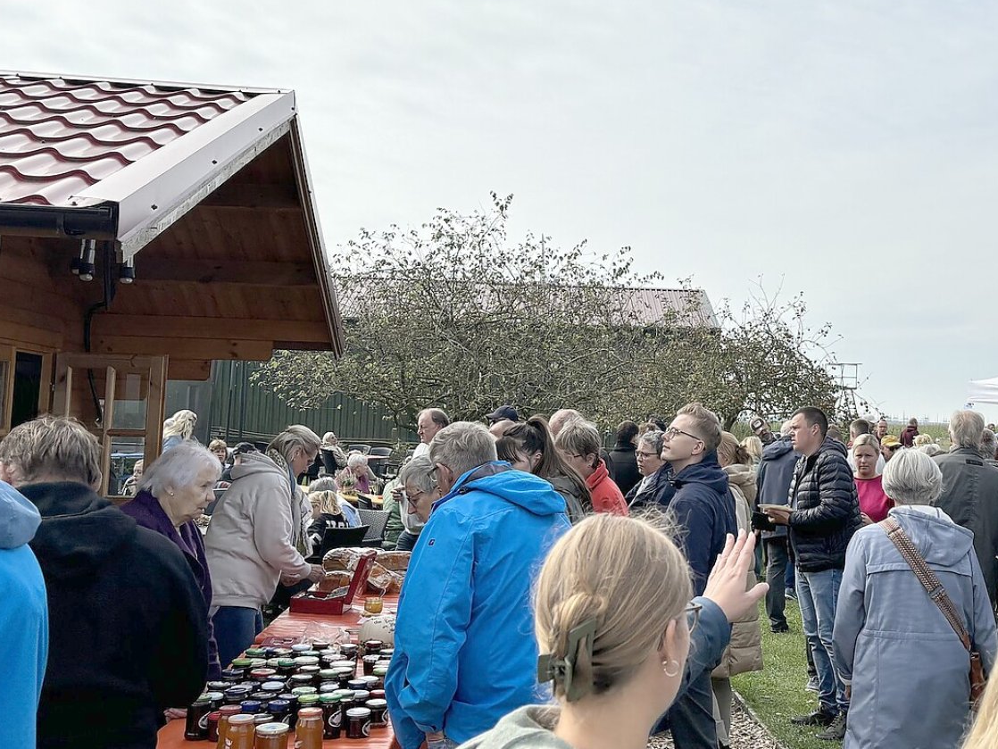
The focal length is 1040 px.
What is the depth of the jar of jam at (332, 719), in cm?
368.2
